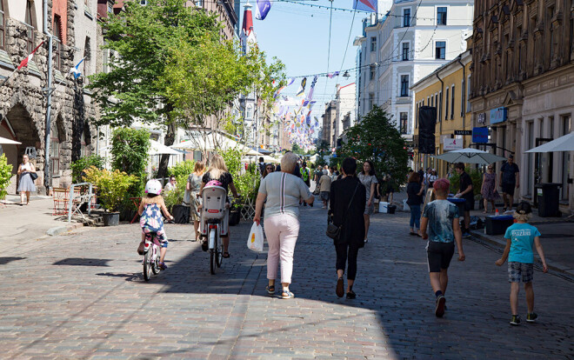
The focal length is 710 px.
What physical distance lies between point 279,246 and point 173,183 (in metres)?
14.6

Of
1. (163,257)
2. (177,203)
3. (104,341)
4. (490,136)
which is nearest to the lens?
(104,341)

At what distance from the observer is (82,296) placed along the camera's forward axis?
852 centimetres

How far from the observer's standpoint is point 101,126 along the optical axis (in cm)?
3872

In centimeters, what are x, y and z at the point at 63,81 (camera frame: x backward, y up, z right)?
(-3055, 427, -965)

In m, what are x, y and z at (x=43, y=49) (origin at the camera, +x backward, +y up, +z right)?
(-27.98, 5.19, -9.63)

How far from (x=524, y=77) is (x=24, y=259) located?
2348 centimetres

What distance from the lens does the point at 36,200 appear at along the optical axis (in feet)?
86.6

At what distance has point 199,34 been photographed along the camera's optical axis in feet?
113

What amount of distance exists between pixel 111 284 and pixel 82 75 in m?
27.2

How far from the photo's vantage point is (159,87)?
32844 millimetres

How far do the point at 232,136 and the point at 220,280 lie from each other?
21.3 m

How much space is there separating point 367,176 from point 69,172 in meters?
20.0

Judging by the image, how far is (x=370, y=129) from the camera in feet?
104

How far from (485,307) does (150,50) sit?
27.9 m

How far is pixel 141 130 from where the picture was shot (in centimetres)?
2186

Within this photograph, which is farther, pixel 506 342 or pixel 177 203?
pixel 177 203

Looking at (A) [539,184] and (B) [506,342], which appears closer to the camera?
(B) [506,342]

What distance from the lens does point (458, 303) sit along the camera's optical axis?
28.8 ft

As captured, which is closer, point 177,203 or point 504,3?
point 177,203

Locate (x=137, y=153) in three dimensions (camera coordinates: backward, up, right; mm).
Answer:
(-21344, 802, -4509)

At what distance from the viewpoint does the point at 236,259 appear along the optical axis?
40.6 feet

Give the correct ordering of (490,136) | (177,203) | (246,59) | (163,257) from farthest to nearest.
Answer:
(490,136), (246,59), (177,203), (163,257)
